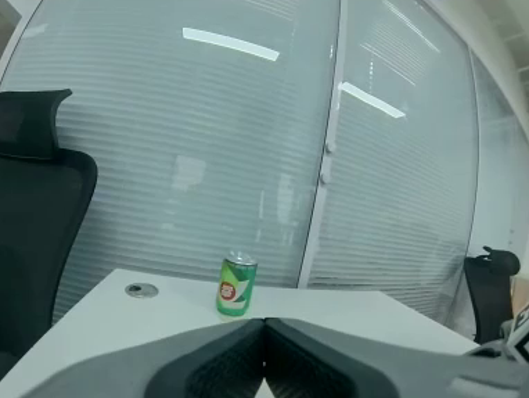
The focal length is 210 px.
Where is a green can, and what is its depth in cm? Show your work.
Position in the image: (236, 284)
Opposite edges: (220, 282), (252, 288)
Apparent size = √((252 - 220)² + (288 - 282)²) = 33 px
Real size ≈ 5.9 cm
Depth = focal length · real size / apparent size = 210 · 5.9 / 33 = 37.5 cm
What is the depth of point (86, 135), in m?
0.43
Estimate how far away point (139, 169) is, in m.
0.49
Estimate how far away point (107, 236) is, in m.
0.48
